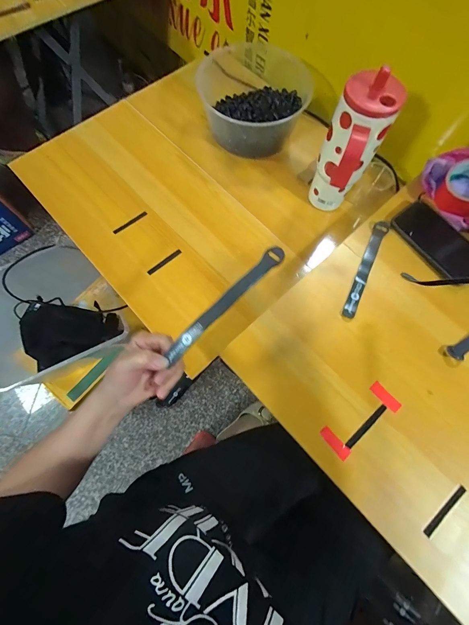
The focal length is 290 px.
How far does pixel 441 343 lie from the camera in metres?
0.464

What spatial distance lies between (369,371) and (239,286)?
0.837ft

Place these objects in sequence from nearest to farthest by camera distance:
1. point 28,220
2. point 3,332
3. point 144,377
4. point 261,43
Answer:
point 144,377
point 261,43
point 3,332
point 28,220

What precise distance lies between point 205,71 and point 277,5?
0.770ft

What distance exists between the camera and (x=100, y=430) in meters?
0.384

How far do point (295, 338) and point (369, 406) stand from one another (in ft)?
0.471

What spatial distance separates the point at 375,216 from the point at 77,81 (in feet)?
3.897

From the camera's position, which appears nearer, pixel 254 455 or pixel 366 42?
pixel 254 455

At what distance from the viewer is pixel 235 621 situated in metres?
0.242

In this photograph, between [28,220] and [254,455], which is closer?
[254,455]

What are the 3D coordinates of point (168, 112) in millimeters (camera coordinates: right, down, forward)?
(-156, -473, 686)

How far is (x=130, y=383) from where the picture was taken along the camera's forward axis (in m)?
0.366

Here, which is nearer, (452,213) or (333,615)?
(333,615)

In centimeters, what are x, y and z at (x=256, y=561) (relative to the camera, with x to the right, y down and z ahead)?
(3.2, 37.3, 43.3)

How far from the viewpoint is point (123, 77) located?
1.615 meters

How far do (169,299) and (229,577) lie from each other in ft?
1.405

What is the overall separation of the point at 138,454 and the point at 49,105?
5.394 feet

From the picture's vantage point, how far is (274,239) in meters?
0.579

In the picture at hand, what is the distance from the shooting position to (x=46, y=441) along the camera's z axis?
37.2cm

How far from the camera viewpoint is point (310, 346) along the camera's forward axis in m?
0.455

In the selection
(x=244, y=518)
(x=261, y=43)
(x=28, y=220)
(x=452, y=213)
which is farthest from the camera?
(x=28, y=220)

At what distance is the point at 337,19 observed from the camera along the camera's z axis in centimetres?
62.4

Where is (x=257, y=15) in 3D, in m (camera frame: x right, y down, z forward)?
(0.057, -0.746, 0.727)
